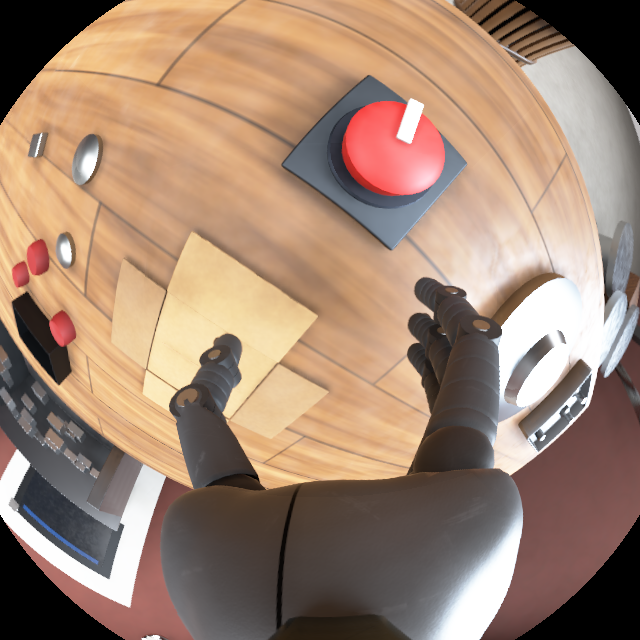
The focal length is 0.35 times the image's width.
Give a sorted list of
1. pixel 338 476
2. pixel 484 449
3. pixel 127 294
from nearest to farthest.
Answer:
pixel 484 449 → pixel 127 294 → pixel 338 476

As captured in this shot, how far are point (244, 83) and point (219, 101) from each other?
0.074 ft

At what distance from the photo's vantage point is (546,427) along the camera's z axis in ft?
1.141

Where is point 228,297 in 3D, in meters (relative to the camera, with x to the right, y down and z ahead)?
(-0.072, -0.018, 0.167)

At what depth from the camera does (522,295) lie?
6.26 inches

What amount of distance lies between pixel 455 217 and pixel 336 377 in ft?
0.583

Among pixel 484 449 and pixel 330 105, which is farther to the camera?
pixel 330 105

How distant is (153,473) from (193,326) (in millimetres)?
2320

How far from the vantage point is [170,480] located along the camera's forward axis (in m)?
2.263

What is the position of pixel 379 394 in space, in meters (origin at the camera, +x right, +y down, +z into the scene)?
(0.064, 0.080, 0.227)

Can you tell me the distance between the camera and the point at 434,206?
0.138m

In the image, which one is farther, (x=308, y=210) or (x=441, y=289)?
(x=308, y=210)

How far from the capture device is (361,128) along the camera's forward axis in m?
0.081

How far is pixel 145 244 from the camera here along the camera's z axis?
0.146 metres

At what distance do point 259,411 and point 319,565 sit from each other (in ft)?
0.778

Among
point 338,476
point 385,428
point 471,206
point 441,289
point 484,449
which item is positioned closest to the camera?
point 484,449

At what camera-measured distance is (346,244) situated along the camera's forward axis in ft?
0.506

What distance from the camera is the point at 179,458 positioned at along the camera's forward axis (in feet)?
1.084

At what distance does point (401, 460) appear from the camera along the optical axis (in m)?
0.313

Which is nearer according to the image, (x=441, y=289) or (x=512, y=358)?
(x=441, y=289)

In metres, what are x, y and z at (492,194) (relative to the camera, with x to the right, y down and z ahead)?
(0.143, -0.104, 0.128)

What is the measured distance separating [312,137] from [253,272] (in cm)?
10.3

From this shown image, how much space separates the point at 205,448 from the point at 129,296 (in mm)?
190
